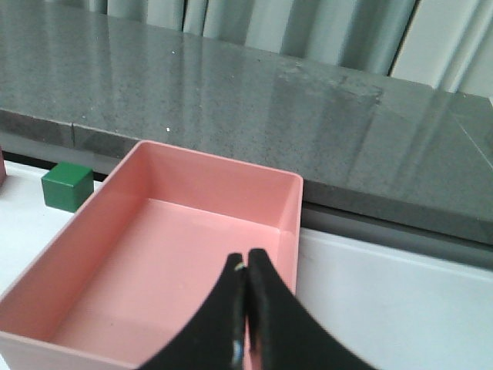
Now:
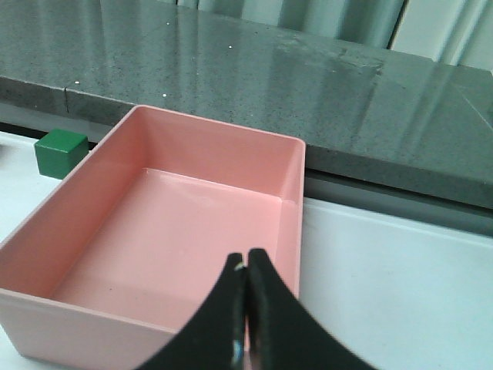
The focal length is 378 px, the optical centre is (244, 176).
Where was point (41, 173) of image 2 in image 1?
[46, 204]
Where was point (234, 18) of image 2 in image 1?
[238, 46]
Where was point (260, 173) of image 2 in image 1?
[259, 205]
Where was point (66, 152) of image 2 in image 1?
[72, 185]
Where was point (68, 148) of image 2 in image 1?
[74, 181]
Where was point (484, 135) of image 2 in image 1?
[479, 167]
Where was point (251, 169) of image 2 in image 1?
[250, 201]
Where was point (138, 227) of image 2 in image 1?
[139, 260]
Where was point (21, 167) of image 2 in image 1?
[28, 198]
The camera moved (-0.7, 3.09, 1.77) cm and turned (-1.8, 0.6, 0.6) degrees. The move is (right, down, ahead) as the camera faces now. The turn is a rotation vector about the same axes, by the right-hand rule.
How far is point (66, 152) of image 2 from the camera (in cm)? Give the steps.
Match in image 1: (72, 185)
Lens distortion: small
Corrected for the turn = (72, 185) rotated by (1.8, -0.6, -0.6) degrees = (67, 175)
Disparity in y = 175 - 152 = 23 px
Pixels from centre = 175 - 176 = -1 px
Depth = (focal length * move down - pixels from centre * move ahead) / disparity = (378 * 3.09 - (-1) * 1.77) / 23 = (1168.02 - (-1.77)) / 23 = 1169.79 / 23 = 50.9 cm
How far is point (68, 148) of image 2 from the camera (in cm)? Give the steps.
Match in image 1: (74, 181)
Lens distortion: small
Corrected for the turn = (74, 181) rotated by (1.8, -0.6, -0.6) degrees = (69, 171)
Disparity in y = 171 - 148 = 23 px
Pixels from centre = 171 - 176 = -5 px
Depth = (focal length * move down - pixels from centre * move ahead) / disparity = (378 * 3.09 - (-5) * 1.77) / 23 = (1168.02 - (-8.85)) / 23 = 1176.87 / 23 = 51.2 cm
